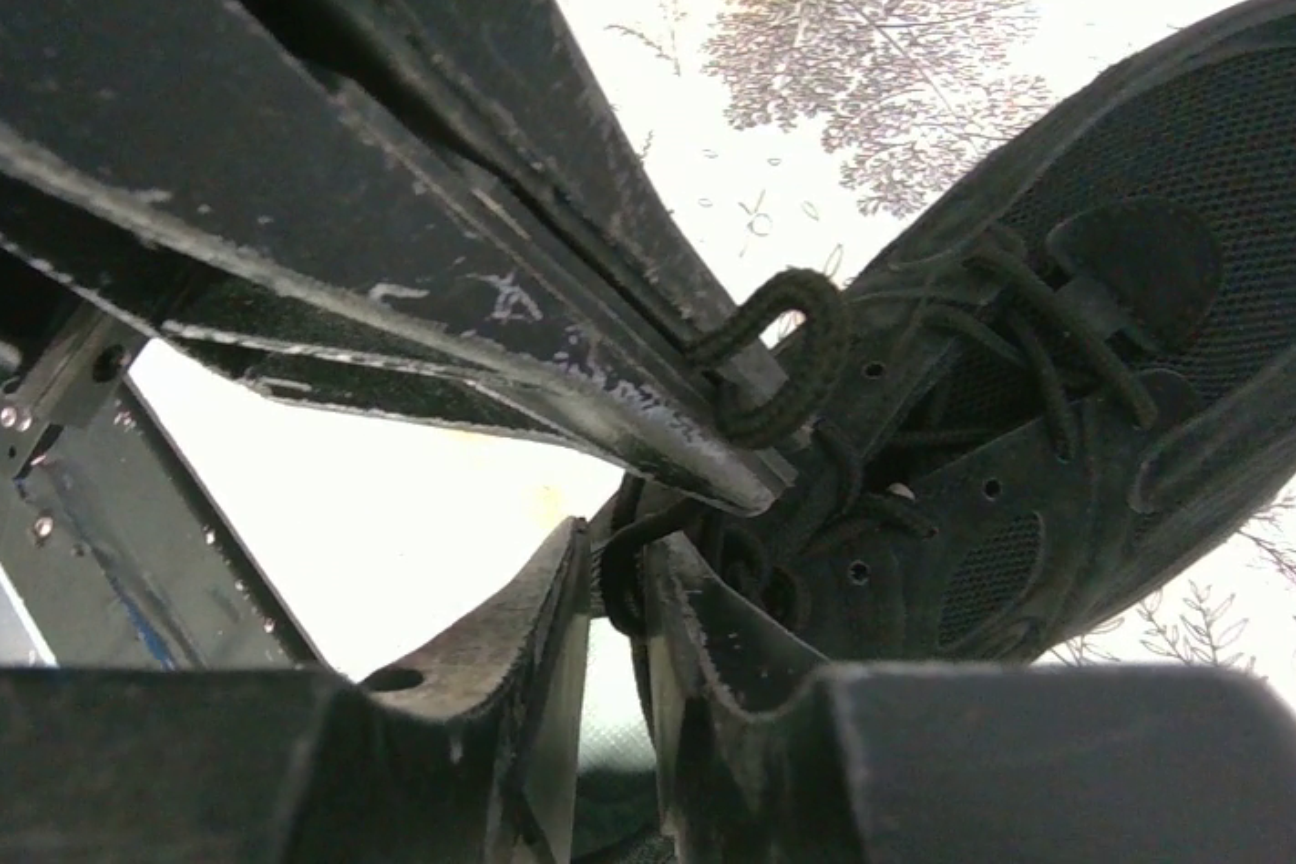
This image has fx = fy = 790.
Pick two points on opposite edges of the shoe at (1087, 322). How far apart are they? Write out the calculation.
Real size ≈ 9.2 cm
Edges: (960, 183), (1257, 507)
Size in pixels = √((1257 − 960)² + (507 − 183)²) = 440 px
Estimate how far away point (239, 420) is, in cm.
33.3
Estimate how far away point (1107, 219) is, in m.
0.14
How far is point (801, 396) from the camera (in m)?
0.09
